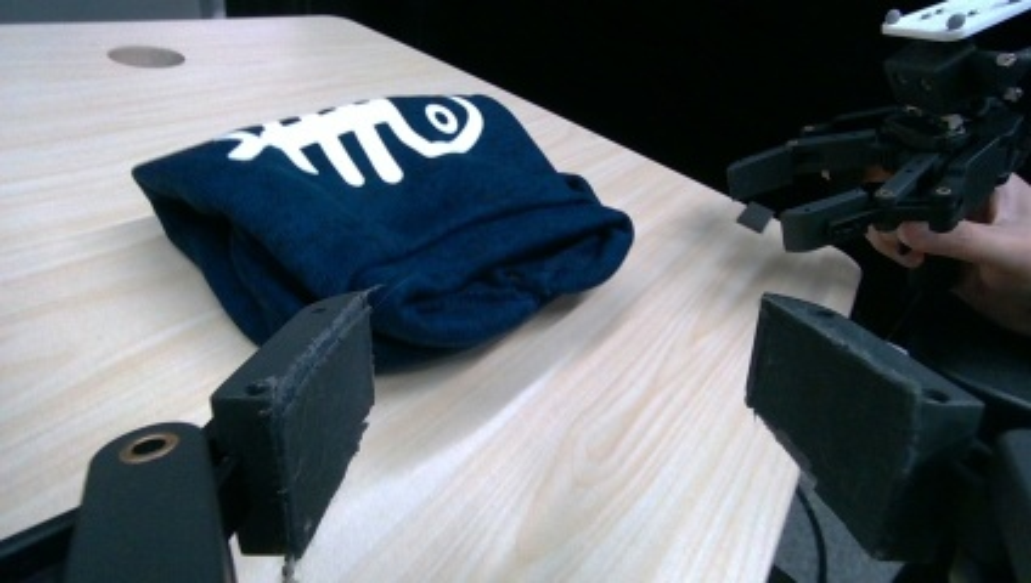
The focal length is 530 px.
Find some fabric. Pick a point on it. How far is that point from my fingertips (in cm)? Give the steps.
Where the fingertips would meet: at (560, 326), depth: about 11.4 cm
Fabric: at (395, 197), depth: about 25.0 cm
Forward = object depth - fingertip depth = 25.0 - 11.4 = 13.6 cm
Right of the fingertips: about -6.7 cm
Down from the fingertips: about -5.2 cm
Distance = sqrt(forward^2 + right^2 + down^2) = sqrt(13.6^2 + (-6.7)^2 + (-5.2)^2) = 16.0 cm
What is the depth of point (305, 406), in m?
0.070
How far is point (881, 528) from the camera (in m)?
0.070
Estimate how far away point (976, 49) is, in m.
0.258
